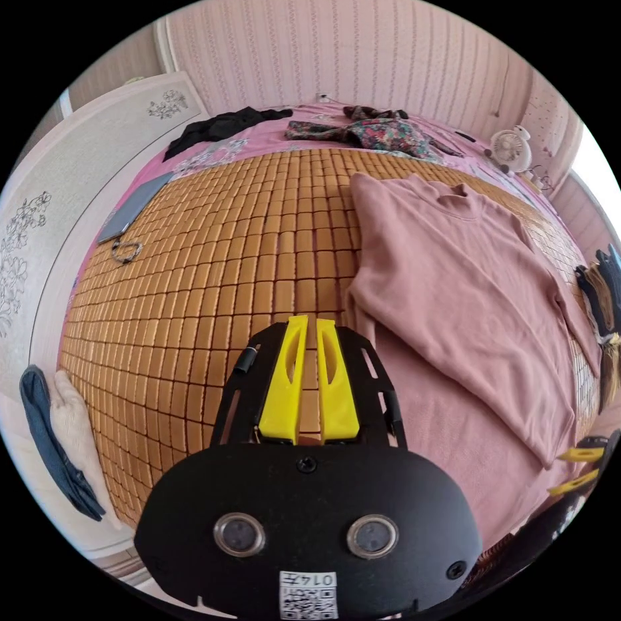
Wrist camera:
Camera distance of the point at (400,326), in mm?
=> 166 millimeters
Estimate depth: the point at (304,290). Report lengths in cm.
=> 21.3 centimeters
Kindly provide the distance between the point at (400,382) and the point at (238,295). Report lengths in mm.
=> 202 millimeters
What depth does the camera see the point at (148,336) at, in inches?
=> 8.1 inches
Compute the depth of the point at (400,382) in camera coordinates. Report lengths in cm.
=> 16.2 centimeters
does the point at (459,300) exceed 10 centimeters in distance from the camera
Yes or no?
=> Yes
